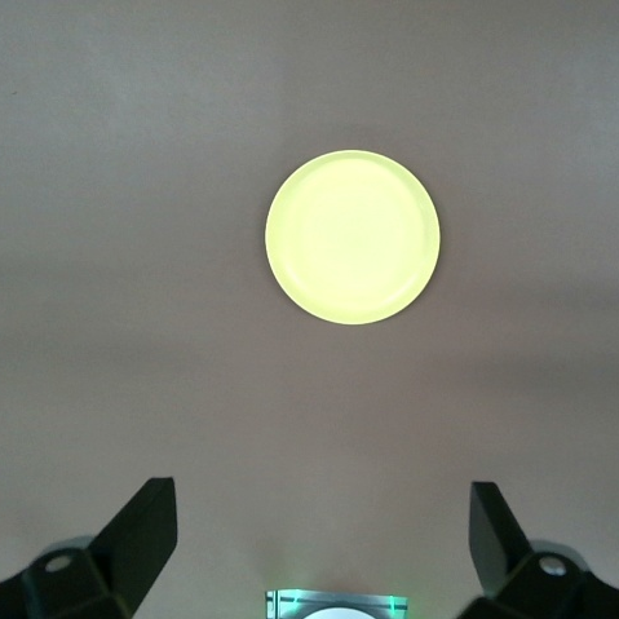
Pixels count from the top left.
is the yellow plate over 3in wide
Reply YES or NO.
=> YES
